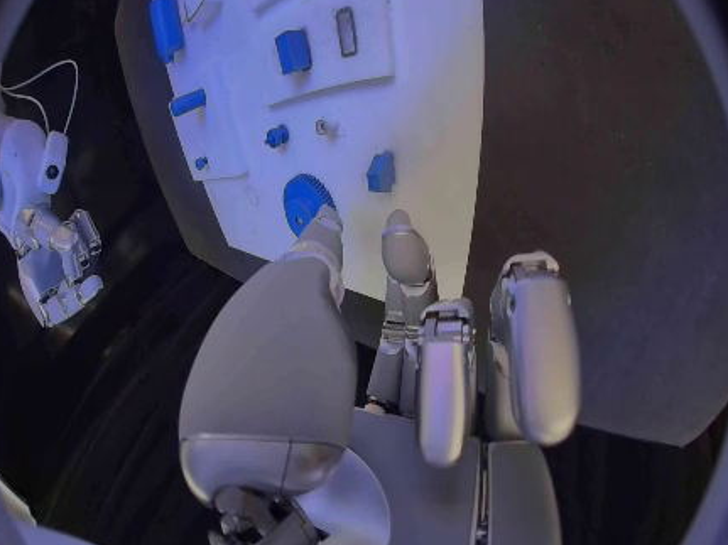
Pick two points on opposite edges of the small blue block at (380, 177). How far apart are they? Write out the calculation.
True size: about 2.4 cm
Opposite edges: (380, 154), (380, 191)
Apparent size = 191 - 154 = 37 px
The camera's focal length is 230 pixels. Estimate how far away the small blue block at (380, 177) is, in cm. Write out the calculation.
Depth = focal length * true size / apparent size = 230 * 2.4 / 37 = 14.9 cm
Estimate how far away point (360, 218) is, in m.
0.192
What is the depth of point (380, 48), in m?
0.107
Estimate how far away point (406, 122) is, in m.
0.132
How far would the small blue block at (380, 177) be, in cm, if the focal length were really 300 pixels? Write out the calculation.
Depth = focal length * true size / apparent size = 300 * 2.4 / 37 = 19.5 cm
